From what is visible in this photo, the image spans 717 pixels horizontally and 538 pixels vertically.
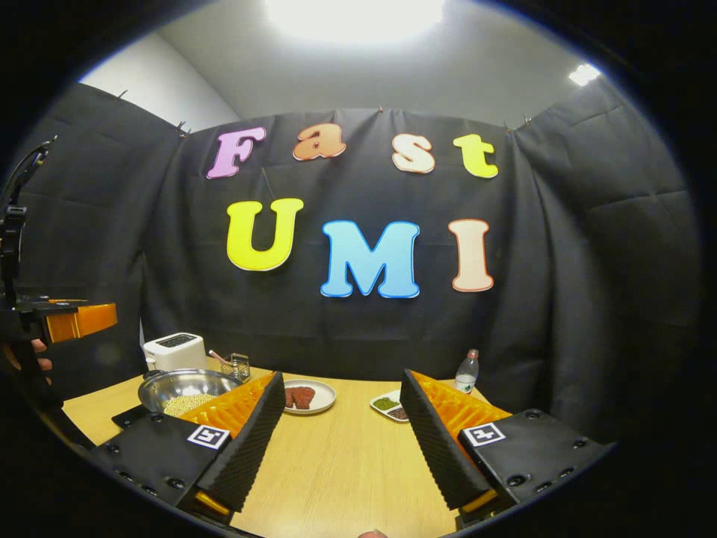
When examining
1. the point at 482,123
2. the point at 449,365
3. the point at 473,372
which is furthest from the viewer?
the point at 482,123

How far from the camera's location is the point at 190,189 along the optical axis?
0.872 metres

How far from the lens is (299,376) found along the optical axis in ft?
2.638

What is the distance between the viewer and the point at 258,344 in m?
0.860

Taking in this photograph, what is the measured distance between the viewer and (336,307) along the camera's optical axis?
865 mm

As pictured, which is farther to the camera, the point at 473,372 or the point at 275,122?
the point at 275,122

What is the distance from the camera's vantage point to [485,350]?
2.679 feet

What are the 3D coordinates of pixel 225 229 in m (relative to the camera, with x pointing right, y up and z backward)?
(-0.552, 0.190, -0.875)

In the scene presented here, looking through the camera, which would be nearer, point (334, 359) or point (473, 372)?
point (473, 372)

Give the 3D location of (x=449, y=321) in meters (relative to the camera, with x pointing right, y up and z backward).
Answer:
(0.346, -0.223, -0.841)

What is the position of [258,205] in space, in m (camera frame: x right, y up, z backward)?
(-0.406, 0.298, -0.895)

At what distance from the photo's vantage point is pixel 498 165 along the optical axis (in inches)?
34.96

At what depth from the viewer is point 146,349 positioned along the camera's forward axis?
1.478 ft

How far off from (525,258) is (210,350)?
1.395 m

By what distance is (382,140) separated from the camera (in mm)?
934

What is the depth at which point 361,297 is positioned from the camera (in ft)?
2.837

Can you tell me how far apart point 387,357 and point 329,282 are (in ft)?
1.266

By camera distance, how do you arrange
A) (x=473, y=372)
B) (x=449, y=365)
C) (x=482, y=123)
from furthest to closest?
1. (x=482, y=123)
2. (x=449, y=365)
3. (x=473, y=372)

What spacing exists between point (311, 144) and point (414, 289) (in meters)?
0.843

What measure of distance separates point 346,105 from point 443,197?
1877 millimetres

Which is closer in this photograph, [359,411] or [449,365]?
[359,411]

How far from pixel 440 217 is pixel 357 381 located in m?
0.767

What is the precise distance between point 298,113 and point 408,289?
3.655 ft
